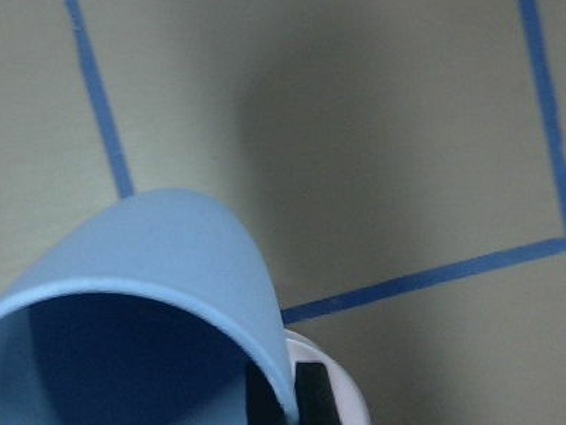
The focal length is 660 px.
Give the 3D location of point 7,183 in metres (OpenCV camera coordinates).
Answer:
(-0.162, -0.017, 0.377)

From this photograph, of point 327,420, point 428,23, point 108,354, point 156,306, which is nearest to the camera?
point 327,420

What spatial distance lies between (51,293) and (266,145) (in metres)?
0.260

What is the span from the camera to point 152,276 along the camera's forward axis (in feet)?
0.423

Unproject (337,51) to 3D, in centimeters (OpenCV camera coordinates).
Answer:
(3.0, -9.0, 36.5)

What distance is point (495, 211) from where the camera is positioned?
38.4 centimetres

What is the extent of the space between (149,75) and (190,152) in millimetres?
50

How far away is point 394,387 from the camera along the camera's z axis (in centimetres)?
40.4

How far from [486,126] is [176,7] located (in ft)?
0.611

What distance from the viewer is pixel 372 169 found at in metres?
0.378

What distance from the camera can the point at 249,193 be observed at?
0.380m

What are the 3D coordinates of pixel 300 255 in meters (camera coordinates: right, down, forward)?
(0.010, 0.025, 0.388)

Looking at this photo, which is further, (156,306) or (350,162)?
(350,162)

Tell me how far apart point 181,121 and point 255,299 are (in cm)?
23.3

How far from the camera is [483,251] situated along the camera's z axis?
389 millimetres

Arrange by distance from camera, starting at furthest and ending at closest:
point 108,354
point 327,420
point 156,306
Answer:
point 156,306 > point 108,354 > point 327,420

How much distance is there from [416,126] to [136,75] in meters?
0.162

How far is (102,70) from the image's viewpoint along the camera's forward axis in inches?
14.36

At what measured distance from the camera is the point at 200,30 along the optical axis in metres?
0.361

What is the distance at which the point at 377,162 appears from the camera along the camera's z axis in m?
0.378

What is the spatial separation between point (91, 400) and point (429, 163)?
0.802 feet

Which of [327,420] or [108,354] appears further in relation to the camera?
[108,354]

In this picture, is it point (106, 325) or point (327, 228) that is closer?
point (106, 325)
